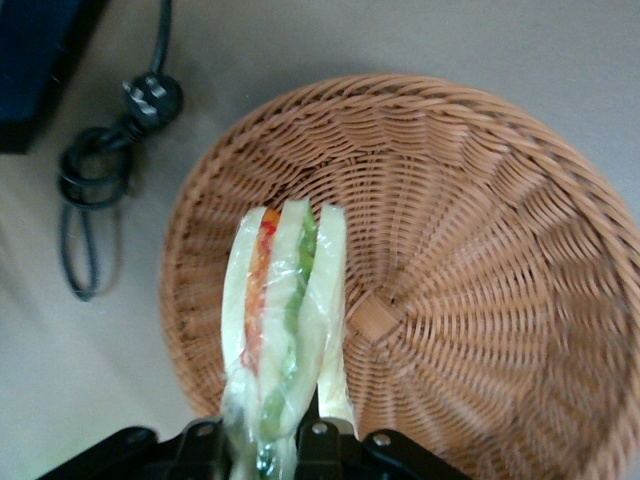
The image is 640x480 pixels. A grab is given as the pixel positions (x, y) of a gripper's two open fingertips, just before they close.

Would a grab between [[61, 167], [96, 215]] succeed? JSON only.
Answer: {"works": false, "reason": "slips"}

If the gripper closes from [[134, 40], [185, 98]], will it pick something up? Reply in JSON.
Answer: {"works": false, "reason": "off_balance"}

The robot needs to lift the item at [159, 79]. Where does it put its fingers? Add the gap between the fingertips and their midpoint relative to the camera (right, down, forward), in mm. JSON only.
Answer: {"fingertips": [[99, 110], [145, 162]], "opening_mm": 60, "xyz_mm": [-163, -88, 314]}

